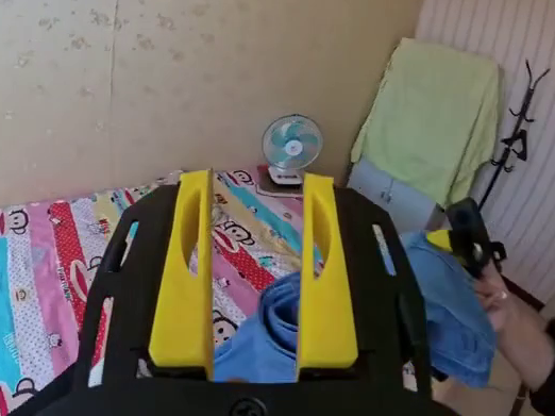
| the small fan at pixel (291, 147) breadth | 0.33 m |
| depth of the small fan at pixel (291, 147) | 1.75 m |
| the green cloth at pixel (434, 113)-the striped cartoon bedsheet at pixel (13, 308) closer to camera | The striped cartoon bedsheet |
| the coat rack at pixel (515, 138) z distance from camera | 1.85 m |
